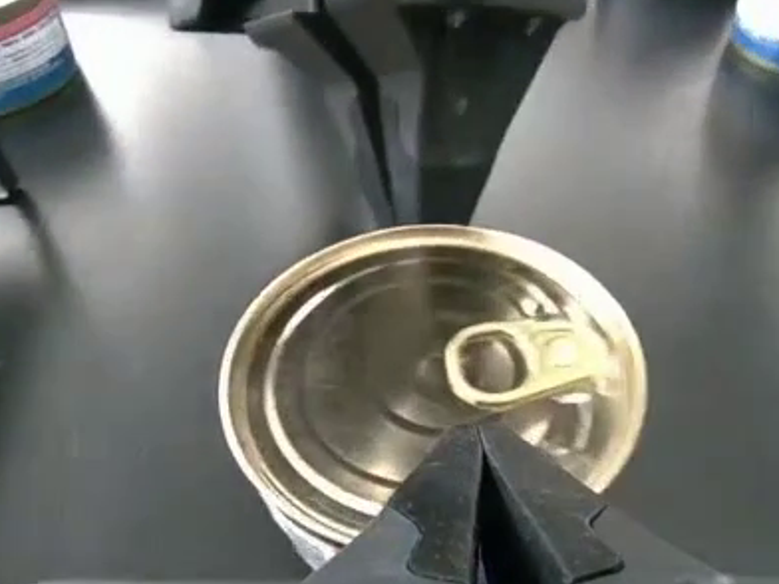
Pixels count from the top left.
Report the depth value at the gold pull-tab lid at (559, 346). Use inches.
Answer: 5.1 inches
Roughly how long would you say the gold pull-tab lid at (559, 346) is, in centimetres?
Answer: 3.1 centimetres
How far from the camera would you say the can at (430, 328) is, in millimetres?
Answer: 136 millimetres
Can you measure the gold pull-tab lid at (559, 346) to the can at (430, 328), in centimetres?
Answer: 2.7 centimetres
